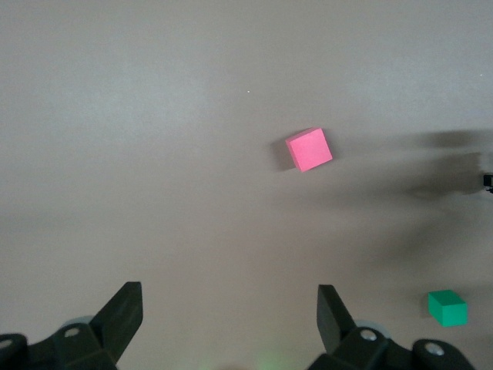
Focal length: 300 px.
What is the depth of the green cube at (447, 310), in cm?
61.7
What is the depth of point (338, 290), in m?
0.651
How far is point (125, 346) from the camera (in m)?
0.130
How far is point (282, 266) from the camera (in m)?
0.637
